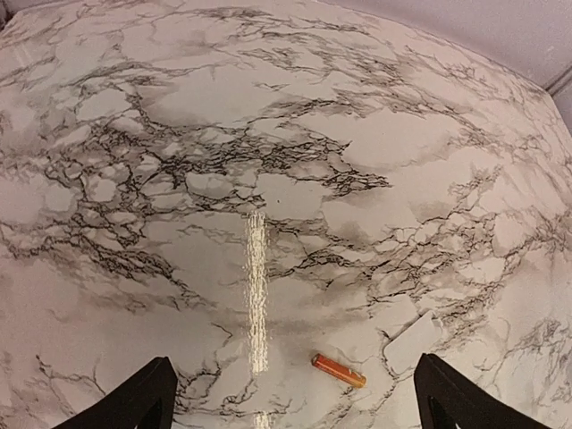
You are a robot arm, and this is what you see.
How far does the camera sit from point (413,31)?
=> Roughly 40.7 centimeters.
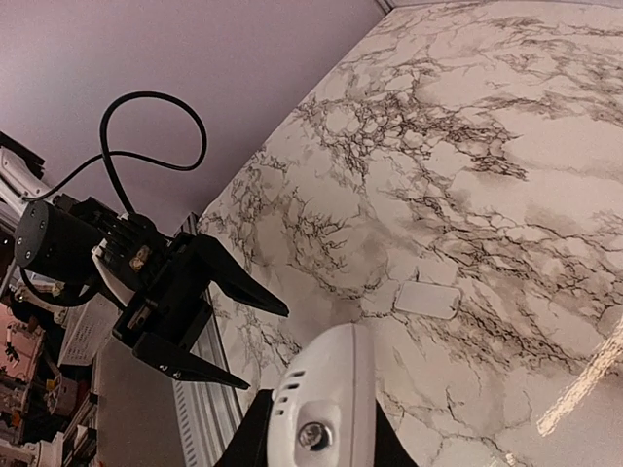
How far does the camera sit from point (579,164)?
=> Roughly 22.0 centimeters.
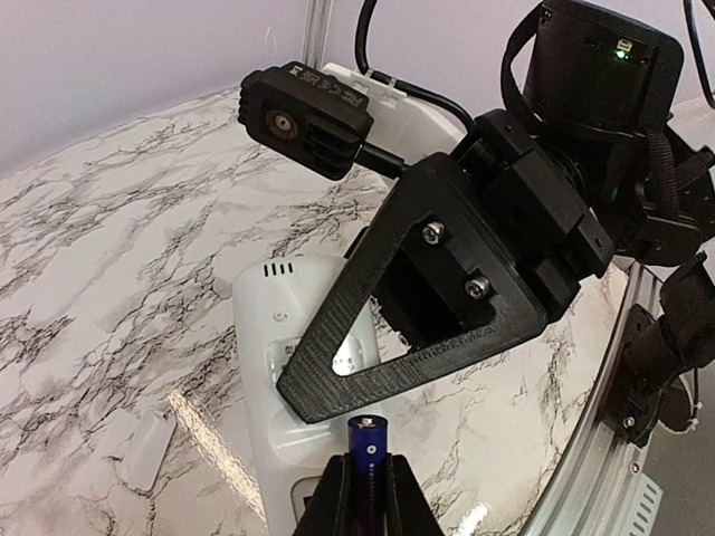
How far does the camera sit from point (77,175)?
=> Roughly 38.5 centimeters.
